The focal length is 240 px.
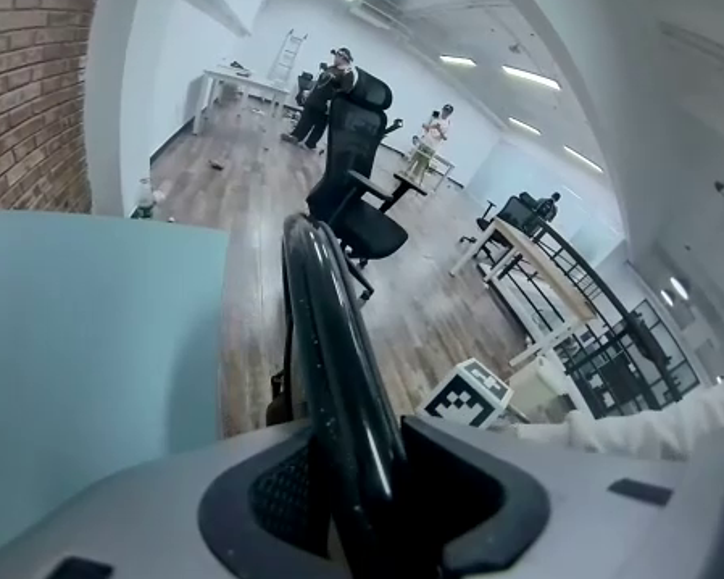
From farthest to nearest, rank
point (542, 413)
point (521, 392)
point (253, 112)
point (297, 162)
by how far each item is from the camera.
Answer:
point (253, 112) → point (297, 162) → point (542, 413) → point (521, 392)

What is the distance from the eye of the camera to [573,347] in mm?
2203

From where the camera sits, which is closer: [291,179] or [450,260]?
[291,179]

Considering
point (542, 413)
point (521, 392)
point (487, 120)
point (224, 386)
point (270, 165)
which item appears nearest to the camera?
point (224, 386)

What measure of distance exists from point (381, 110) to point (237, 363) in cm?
157.5

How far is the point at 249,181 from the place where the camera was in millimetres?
2120

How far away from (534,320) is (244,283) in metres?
3.060

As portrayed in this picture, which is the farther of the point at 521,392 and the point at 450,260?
the point at 450,260

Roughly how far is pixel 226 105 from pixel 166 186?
12.492 feet

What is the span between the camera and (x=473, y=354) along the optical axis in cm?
180.0

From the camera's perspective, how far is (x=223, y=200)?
1.734 metres

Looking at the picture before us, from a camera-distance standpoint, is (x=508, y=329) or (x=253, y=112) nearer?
(x=508, y=329)

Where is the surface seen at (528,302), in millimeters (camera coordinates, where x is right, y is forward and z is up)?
(2200, 2848, -160)

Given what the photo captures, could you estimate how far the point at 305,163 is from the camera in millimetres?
3081

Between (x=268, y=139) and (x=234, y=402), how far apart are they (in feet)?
12.135

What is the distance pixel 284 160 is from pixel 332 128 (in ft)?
6.997

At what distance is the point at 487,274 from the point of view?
9.669 feet

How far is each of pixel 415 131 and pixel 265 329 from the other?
6.505m

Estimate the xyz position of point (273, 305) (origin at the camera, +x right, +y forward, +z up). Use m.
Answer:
(-0.483, 1.283, -0.086)

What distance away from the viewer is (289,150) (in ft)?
10.578

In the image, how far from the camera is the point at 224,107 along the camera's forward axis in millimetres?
3717

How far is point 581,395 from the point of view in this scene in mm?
1962

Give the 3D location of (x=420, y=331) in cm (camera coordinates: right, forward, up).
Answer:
(41.6, 170.2, -30.1)
